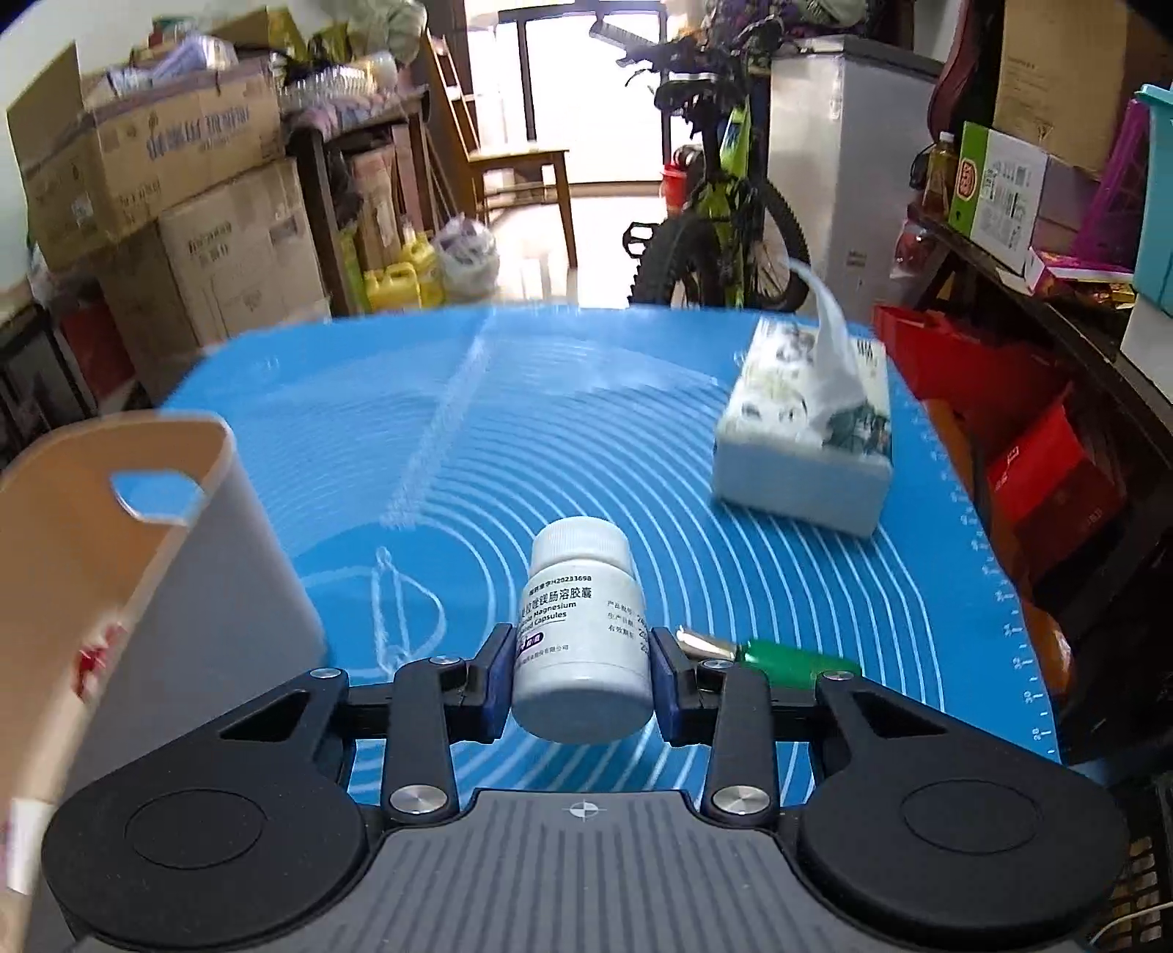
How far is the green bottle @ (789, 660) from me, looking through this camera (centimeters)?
19.0 centimeters
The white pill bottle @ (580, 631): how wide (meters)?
0.031 meters
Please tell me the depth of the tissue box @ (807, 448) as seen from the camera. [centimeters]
23.7 centimeters
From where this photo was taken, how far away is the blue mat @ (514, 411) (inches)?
14.0 inches
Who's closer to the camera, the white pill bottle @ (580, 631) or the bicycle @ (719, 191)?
the white pill bottle
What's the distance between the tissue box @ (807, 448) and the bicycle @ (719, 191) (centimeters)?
70.8 centimeters
